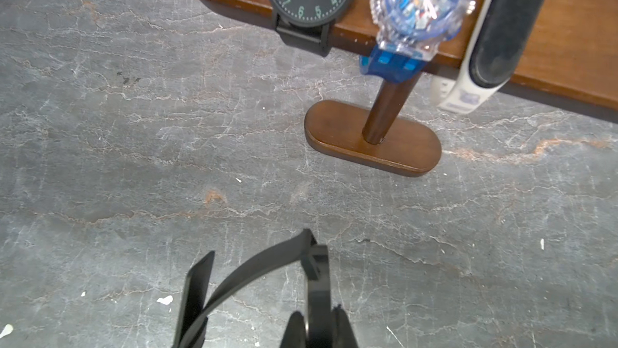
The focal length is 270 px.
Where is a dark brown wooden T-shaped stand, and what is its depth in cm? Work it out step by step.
Position in the image: (380, 141)
Opposite edges: (320, 151), (419, 123)
Size in pixels = √((419 − 320)² + (151 − 123)²) = 103 px
Physical size ≈ 9.5 cm
Distance from the camera = focal length × physical size / size in pixels = 270 × 9.5 / 103 = 24.9 cm
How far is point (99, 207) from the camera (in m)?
0.232
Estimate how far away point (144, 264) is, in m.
0.220
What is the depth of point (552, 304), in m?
0.223
